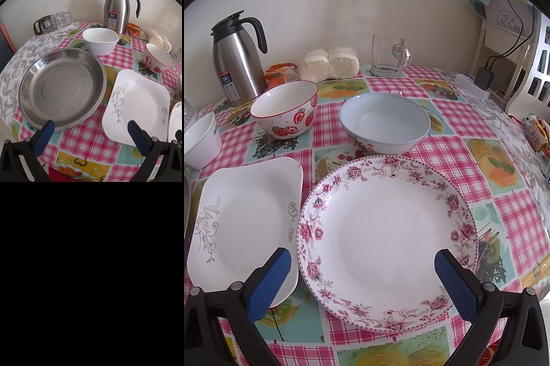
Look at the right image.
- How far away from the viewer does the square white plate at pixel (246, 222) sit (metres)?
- 0.169 metres
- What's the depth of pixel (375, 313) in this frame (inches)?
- 4.8 inches
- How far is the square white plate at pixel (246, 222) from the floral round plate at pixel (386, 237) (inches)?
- 6.6 inches
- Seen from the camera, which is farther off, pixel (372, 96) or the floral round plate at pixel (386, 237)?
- Pixel (372, 96)
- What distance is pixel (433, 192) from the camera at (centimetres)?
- 19.1 centimetres
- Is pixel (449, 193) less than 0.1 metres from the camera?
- No
